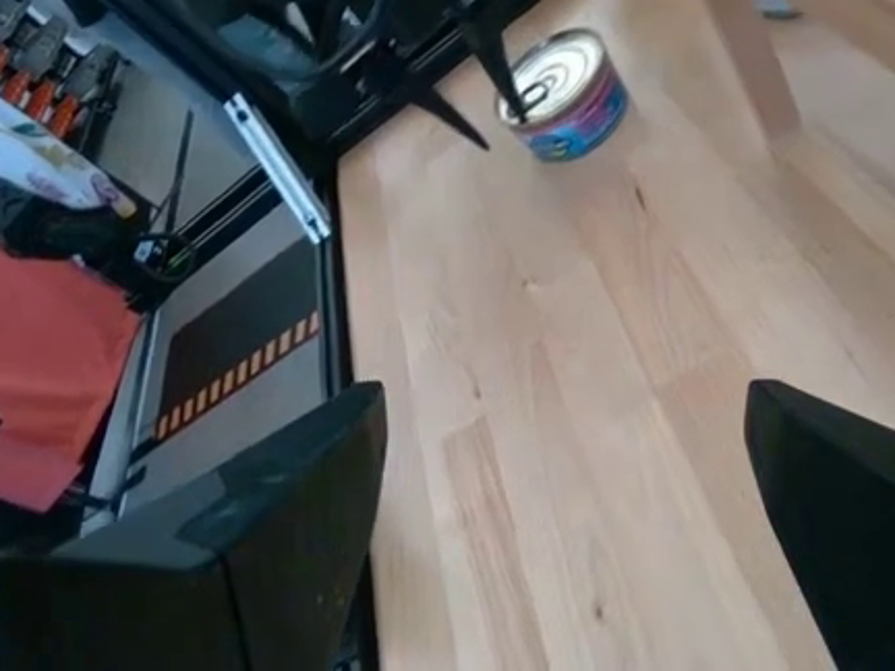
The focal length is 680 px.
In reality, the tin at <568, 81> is 7.9 centimetres wide.
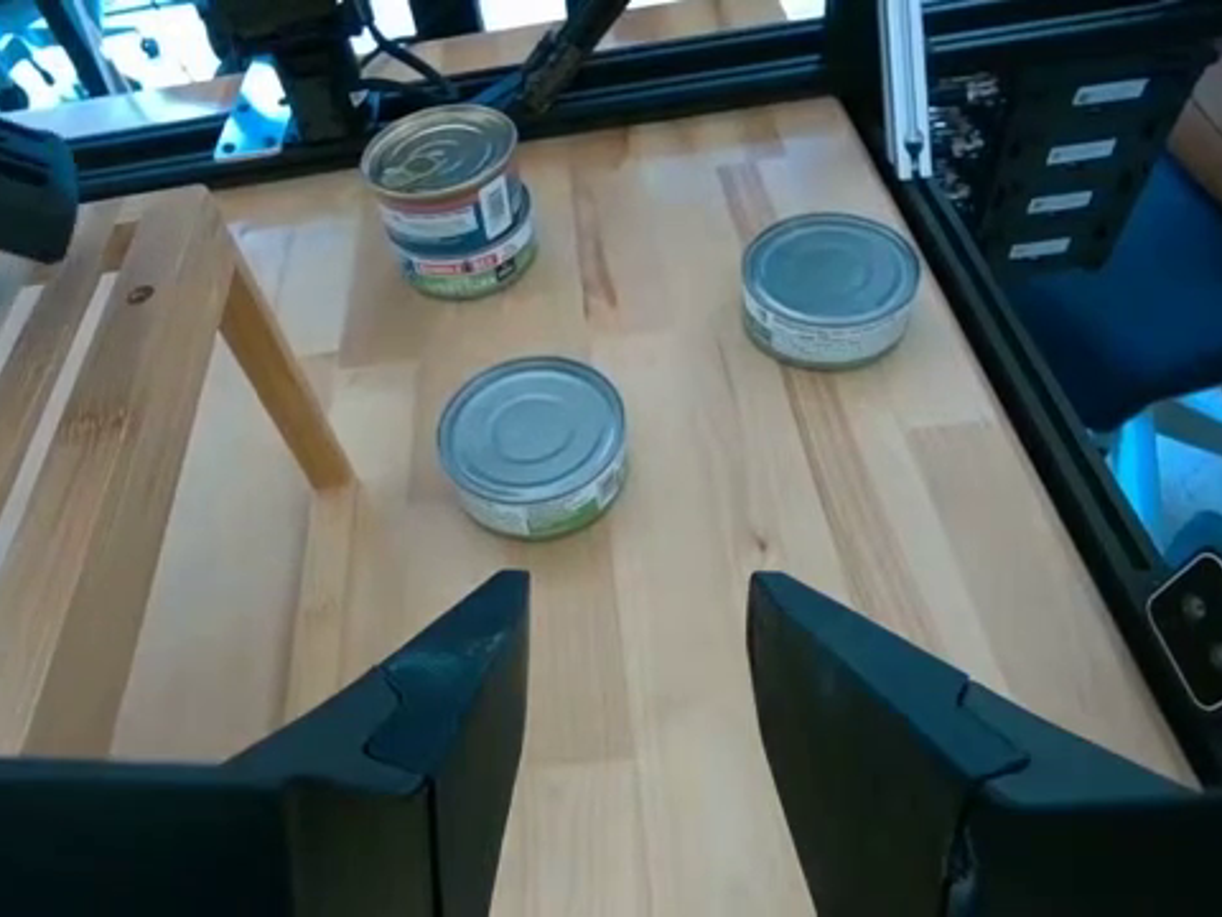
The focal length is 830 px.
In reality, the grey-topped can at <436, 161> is 7.9 centimetres wide.
